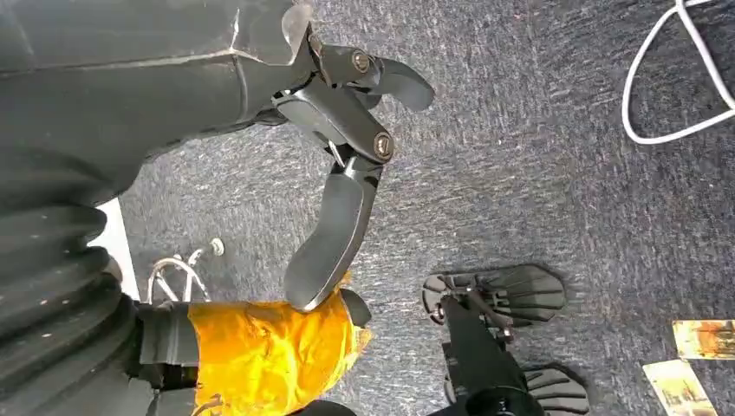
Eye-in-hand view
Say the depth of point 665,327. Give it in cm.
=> 52.9 centimeters
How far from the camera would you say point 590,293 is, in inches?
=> 22.4 inches
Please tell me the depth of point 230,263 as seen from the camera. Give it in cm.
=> 96.4 centimeters
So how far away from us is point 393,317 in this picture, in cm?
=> 75.9 centimeters
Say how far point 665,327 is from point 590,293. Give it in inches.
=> 4.0 inches
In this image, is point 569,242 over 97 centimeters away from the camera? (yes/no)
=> no
